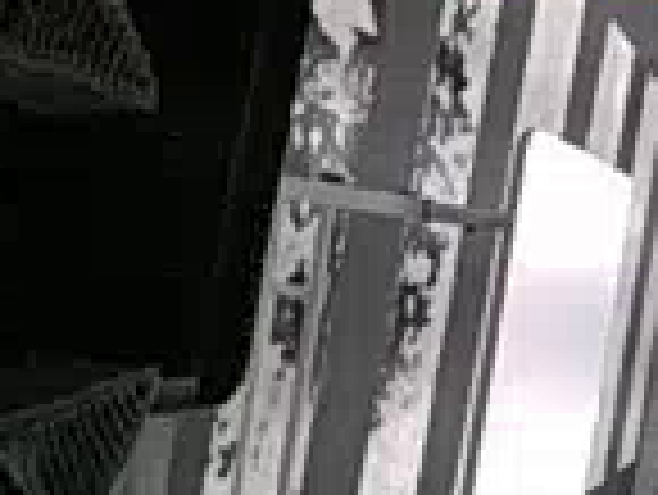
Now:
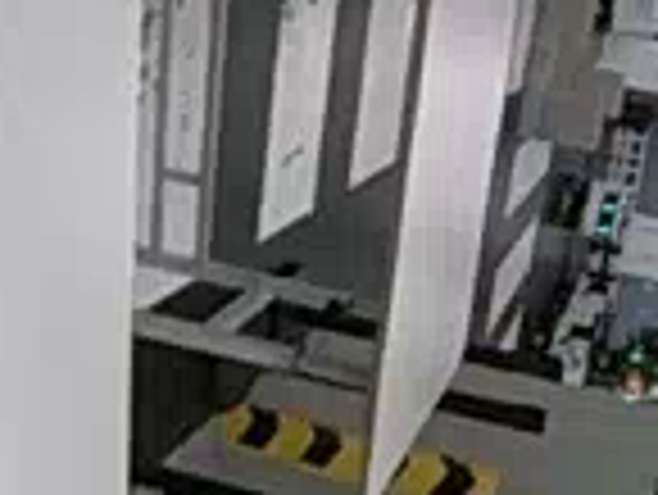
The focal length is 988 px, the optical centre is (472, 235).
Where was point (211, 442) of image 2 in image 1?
out of view
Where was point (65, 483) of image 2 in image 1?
out of view
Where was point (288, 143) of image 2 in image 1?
out of view
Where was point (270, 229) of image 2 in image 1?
out of view
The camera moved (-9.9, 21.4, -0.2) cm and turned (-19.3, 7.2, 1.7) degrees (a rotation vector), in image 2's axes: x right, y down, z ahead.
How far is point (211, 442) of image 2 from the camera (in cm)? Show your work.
In image 1: out of view, so can't triangulate
Depth ≈ 278.7 cm
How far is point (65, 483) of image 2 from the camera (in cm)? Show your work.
In image 1: out of view, so can't triangulate
Depth ≈ 59.5 cm
